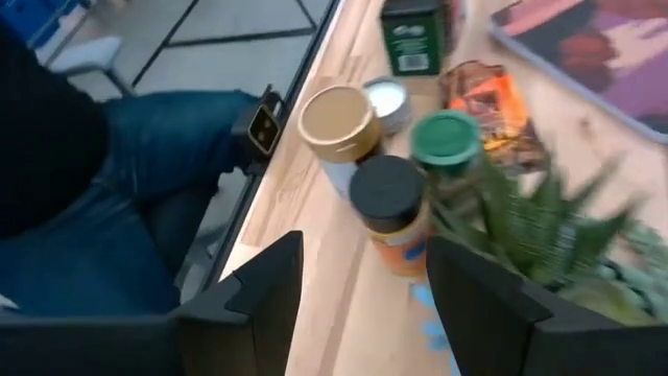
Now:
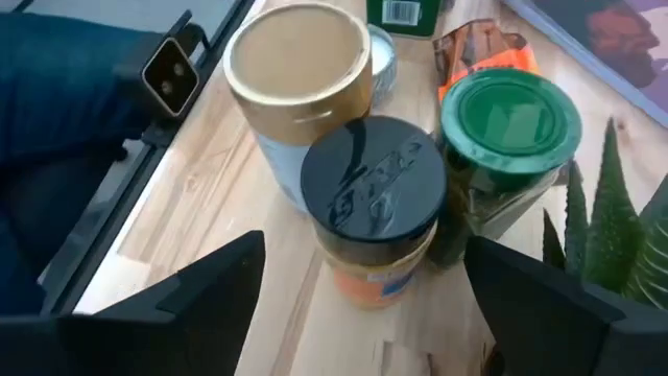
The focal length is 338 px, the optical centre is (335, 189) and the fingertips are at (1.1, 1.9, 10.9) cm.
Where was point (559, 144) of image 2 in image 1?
[469, 145]
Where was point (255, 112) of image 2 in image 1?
[315, 148]
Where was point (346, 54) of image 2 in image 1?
[358, 115]
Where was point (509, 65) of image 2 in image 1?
[492, 90]
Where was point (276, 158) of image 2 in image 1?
[331, 173]
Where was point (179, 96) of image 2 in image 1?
[268, 141]
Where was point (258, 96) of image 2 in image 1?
[316, 140]
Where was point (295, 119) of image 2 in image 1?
[337, 149]
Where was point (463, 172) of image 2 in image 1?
[431, 171]
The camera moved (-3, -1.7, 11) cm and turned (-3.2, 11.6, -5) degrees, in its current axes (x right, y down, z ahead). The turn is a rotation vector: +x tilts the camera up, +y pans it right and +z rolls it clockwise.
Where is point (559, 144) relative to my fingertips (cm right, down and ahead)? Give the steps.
Same point in image 1: (469, 145)
Lens distortion: small
Corrected for the turn = (469, 145) rotated by (3.2, -11.6, 5) degrees = (399, 137)
Shift in x = 399 - 559 = -160 px
Pixels from centre = 399 - 335 = 64 px
Depth = (focal length * move right - pixels from centre * move ahead) / shift = (338 * (-3) - 64 * 11) / (-160) = (-1014 - 704) / (-160) = -1718 / (-160) = 10.7 cm
Right of the camera = (x - centre x) * depth / focal length = (559 - 335) * 10.7 / 338 = 7.1 cm
Down from the camera = (y - centre y) * depth / focal length = (144 - 189) * 10.7 / 338 = -1.4 cm
From the fingertips = (right, down, depth) - fingertips = (7.1, -1.4, 10.7) - (1.1, 1.9, 10.9) = (6.0, -3.3, -0.2) cm
Between the fingers? no
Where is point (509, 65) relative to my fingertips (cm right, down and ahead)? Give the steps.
Same point in image 1: (492, 90)
Lens distortion: small
Corrected for the turn = (492, 90) rotated by (3.2, -11.6, 5) degrees = (425, 88)
Shift in x = 425 - 509 = -84 px
Pixels from centre = 425 - 335 = 90 px
Depth = (focal length * move right - pixels from centre * move ahead) / shift = (338 * (-3) - 90 * 11) / (-84) = (-1014 - 990) / (-84) = -2004 / (-84) = 23.9 cm
Right of the camera: about 12.5 cm
Down from the camera: about -8.8 cm
From the fingertips = (right, down, depth) - fingertips = (12.5, -8.8, 23.9) - (1.1, 1.9, 10.9) = (11.4, -10.7, 13.0) cm
Between the fingers? no
